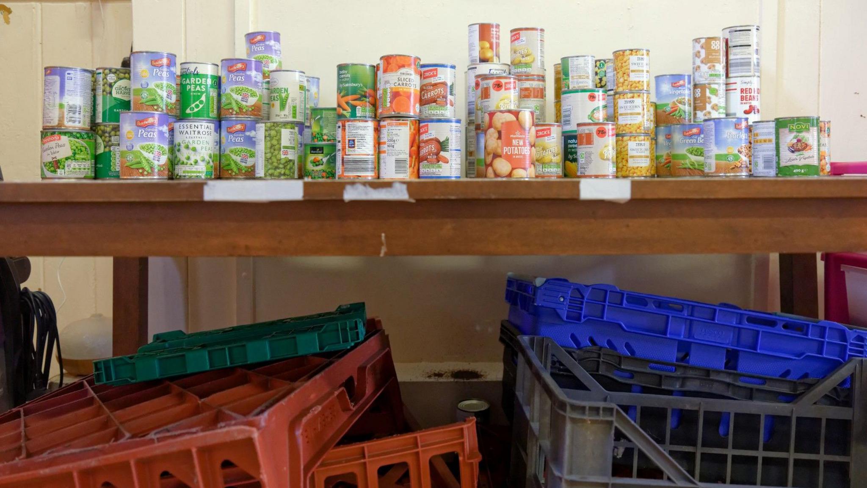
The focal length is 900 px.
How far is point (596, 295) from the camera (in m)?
1.647
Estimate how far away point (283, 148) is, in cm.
163.4
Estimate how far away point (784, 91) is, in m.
2.055
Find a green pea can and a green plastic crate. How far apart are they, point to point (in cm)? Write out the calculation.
Green pea can: pixel (277, 149), depth ≈ 163.3 cm
Green plastic crate: pixel (234, 347), depth ≈ 155.0 cm
Gap in the image plane ≈ 35.6 cm
Depth gap = 163.3 − 155.0 = 8.3 cm
Straight-line distance = √(gap in the image plane² + depth gap²) = √(35.6² + 8.3²) = 36.6 cm
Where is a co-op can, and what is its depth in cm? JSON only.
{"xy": [147, 145], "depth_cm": 155.9}
